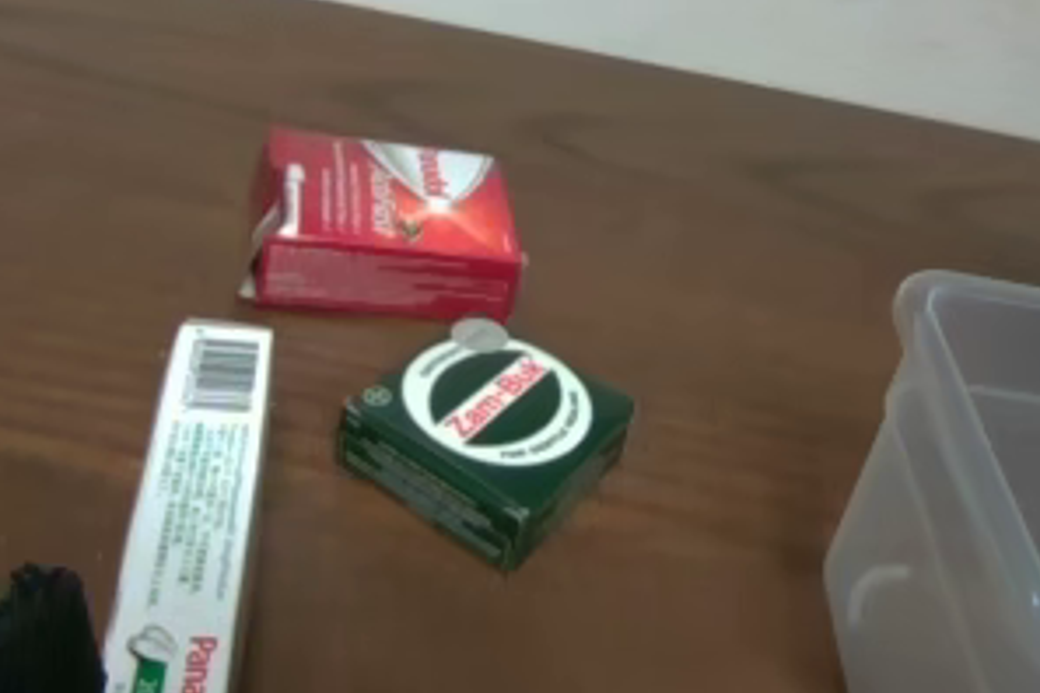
Going straight from the red box seen at (x=383, y=222) to the green square box seen at (x=488, y=435) covers 9.8 cm.
Edge to edge, the green square box seen at (x=488, y=435) spans 6.4 cm.
Measured from the camera, the white Panadol box seen at (x=180, y=600) is 22.2 cm away.
Of the red box seen at (x=383, y=222) and the green square box seen at (x=488, y=435), the lower depth value goes to the green square box.
